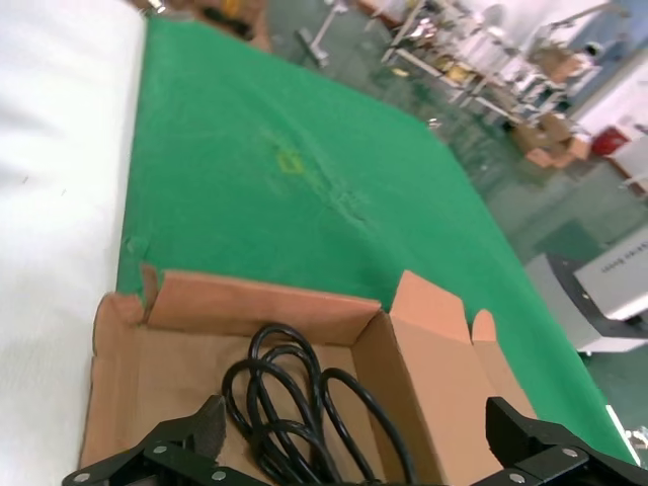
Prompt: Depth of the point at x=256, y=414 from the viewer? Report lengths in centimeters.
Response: Depth: 25.0 cm.

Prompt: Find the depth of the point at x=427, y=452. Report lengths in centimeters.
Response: Depth: 27.0 cm.

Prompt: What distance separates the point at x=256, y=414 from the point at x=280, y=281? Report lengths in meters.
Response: Approximately 0.131 m.

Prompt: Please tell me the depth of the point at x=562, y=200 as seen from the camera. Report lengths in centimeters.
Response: It's about 385.6 cm away.

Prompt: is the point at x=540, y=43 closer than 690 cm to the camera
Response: yes

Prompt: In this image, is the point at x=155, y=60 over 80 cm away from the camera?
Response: no

